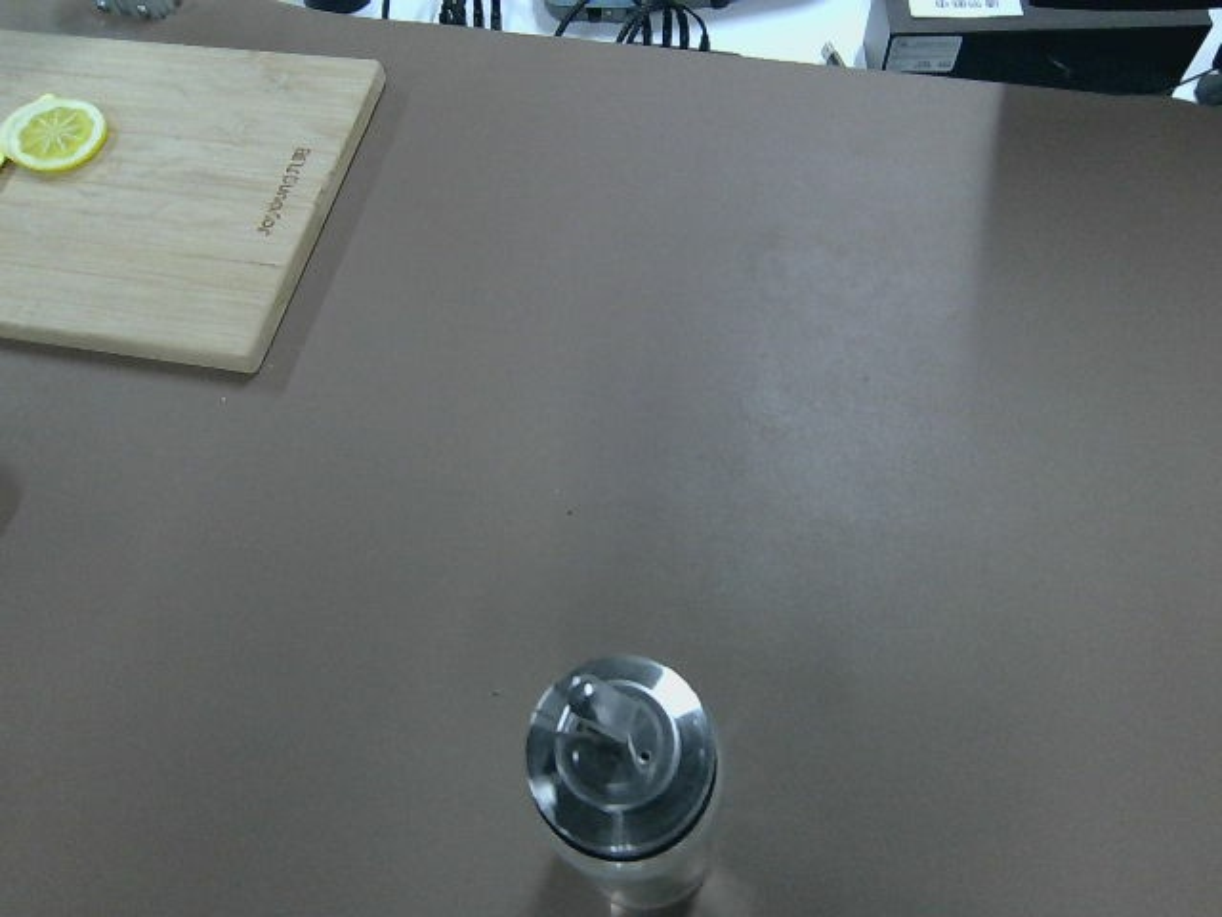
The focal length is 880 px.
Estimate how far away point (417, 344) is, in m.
0.50
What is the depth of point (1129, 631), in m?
0.40
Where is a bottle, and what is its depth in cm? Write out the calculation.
Pixel: (583, 749)
Edges: (534, 795), (719, 771)
Size in the image = √((719 - 534)² + (795 - 771)²) = 187 px
Physical size ≈ 4.9 cm
Distance = focal length × physical size / size in the image = 880 × 4.9 / 187 = 23.1 cm
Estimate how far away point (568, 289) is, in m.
0.51
